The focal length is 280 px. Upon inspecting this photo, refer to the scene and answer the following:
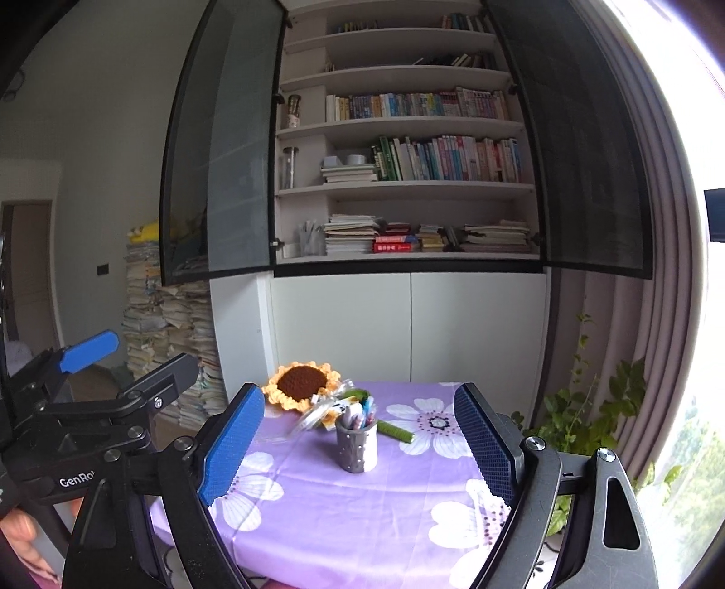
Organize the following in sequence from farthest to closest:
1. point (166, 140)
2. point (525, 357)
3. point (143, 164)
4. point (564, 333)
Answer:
point (143, 164) → point (525, 357) → point (564, 333) → point (166, 140)

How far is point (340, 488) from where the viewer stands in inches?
15.52

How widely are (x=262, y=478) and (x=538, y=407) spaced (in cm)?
107.9

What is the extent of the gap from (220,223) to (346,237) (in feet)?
1.486

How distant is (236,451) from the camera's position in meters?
0.087

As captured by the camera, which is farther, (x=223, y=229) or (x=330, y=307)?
(x=330, y=307)

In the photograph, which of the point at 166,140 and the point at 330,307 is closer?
the point at 166,140

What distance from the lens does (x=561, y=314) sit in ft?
2.811

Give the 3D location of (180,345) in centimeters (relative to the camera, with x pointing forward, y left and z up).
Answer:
(118.7, 90.6, -17.7)

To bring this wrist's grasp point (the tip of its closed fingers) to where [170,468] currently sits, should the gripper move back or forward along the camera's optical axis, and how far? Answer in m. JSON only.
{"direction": "back", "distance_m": 0.070}

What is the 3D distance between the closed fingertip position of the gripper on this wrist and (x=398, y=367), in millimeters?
893

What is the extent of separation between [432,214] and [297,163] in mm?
623

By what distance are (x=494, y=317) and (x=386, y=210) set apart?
2.168 feet

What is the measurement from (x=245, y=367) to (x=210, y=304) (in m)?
0.320

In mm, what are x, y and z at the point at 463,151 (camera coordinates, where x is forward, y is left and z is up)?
(944, -416, 642)

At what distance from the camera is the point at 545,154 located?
73.3 centimetres

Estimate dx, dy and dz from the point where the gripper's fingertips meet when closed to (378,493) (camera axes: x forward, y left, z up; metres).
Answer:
(0.249, -0.027, -0.258)

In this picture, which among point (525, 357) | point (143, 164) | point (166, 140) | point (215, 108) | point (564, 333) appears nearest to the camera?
point (166, 140)

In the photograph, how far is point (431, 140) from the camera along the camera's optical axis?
99.0cm

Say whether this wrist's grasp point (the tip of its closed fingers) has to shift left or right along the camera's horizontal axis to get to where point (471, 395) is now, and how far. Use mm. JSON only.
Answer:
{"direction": "right", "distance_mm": 46}

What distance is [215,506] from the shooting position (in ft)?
1.053

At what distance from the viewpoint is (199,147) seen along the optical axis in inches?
22.50

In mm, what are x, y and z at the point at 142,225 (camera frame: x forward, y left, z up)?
(1131, 1189, 458)

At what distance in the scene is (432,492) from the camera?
14.49 inches

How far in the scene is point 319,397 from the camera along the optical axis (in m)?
0.627

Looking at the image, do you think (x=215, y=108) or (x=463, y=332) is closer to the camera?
(x=215, y=108)

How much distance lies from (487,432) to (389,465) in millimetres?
432
